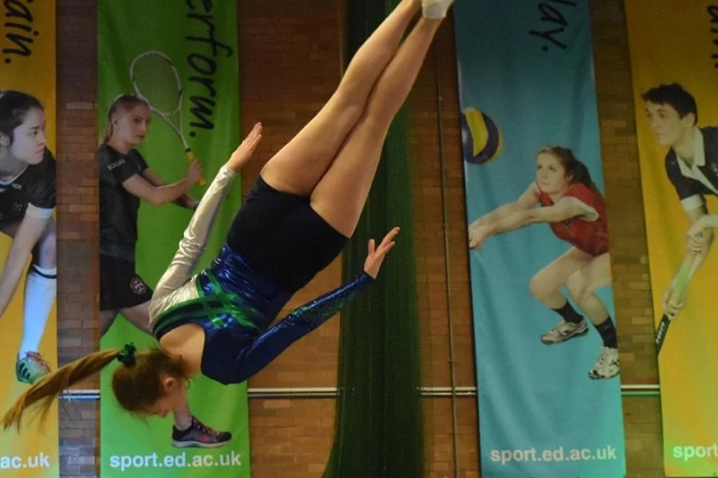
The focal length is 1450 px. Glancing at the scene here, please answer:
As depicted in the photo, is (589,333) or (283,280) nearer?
(283,280)

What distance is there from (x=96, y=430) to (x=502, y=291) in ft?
10.1

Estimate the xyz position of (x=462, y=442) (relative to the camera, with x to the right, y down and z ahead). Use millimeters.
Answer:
(737, 1461, 10491)

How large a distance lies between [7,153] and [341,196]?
5.54 metres

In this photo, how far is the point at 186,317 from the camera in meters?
5.18

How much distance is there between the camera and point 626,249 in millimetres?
11015

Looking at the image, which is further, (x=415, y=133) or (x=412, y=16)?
(x=415, y=133)

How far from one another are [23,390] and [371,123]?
5.35m

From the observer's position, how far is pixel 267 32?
11.0 meters

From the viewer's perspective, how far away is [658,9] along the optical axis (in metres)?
11.4

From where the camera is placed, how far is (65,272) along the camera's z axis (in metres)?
10.2

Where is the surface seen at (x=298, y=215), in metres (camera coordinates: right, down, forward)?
(-0.22, -0.09, 5.35)

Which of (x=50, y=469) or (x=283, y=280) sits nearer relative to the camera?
(x=283, y=280)

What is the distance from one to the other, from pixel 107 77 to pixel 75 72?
0.94 ft

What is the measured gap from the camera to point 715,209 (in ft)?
36.4

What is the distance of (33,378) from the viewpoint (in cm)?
986

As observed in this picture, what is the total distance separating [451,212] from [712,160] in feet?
6.59

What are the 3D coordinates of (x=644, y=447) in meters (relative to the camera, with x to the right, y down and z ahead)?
(2.05, 1.51, 10.66)

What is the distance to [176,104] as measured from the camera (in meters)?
10.6

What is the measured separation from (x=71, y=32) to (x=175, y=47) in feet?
2.61

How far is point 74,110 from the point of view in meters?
10.6
